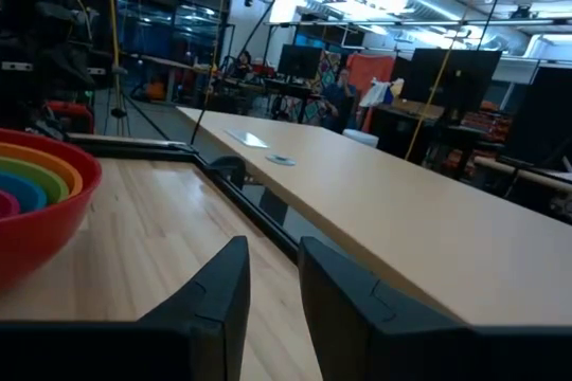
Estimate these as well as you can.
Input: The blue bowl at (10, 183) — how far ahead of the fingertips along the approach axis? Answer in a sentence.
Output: The gripper's remaining advance to be level with the blue bowl at (10, 183) is 25.6 centimeters.
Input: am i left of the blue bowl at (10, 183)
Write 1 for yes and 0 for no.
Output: 0
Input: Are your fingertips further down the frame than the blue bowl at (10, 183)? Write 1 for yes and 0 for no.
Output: 1.
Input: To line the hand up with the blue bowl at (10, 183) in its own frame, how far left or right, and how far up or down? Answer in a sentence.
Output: The sideways and vertical offset from the gripper's axis to the blue bowl at (10, 183) is 26.1 centimeters left and 6.7 centimeters down.
